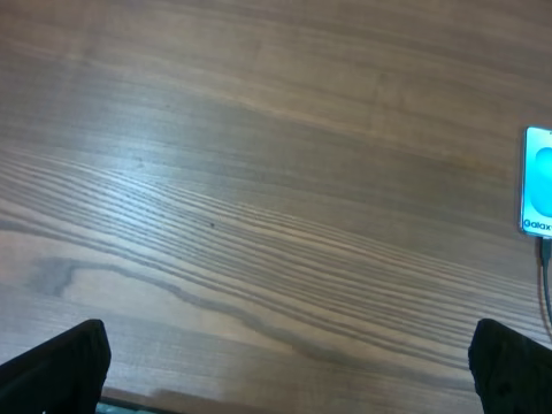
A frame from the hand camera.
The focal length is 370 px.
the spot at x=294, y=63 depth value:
49 cm.
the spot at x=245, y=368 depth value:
41 cm.
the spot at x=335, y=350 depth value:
41 cm.
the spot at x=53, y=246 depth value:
43 cm.
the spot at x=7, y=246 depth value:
43 cm.
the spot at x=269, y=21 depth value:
50 cm.
